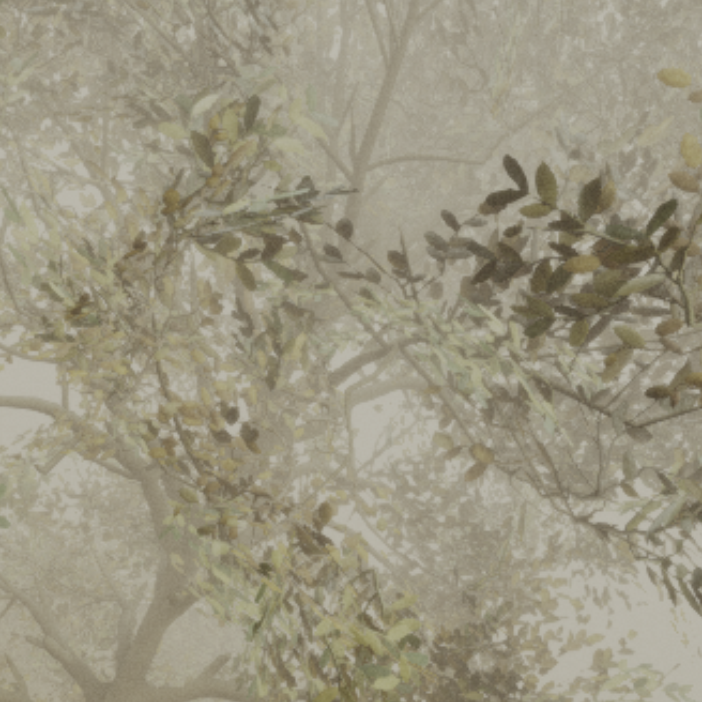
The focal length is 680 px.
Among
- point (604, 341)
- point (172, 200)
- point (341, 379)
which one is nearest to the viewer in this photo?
point (172, 200)

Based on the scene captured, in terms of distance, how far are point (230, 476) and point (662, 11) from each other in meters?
6.01

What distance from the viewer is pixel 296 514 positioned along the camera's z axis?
447 centimetres

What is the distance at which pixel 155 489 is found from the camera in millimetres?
7621

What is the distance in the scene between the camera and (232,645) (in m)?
20.5

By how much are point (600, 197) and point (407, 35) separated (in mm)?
4124

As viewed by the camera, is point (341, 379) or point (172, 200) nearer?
point (172, 200)

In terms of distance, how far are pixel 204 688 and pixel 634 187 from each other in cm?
686

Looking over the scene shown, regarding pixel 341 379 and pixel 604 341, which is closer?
pixel 341 379

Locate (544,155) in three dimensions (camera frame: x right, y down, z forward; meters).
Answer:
(2.27, -2.20, 8.97)

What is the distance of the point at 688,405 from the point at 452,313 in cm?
260

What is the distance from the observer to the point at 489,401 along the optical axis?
515 centimetres

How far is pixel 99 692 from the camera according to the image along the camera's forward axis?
7782 mm

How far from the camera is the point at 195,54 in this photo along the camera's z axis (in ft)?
20.9

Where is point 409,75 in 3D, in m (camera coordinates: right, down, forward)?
(0.68, -3.27, 9.43)

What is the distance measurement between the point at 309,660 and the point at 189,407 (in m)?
2.19

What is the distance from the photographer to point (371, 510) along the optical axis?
4.83m

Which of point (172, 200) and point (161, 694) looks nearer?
point (172, 200)

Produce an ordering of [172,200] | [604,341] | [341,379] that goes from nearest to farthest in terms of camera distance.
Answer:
[172,200], [341,379], [604,341]

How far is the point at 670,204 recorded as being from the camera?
2.40 metres

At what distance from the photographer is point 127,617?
8.89 meters

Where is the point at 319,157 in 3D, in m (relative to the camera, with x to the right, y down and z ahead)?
(-0.43, -2.30, 9.22)
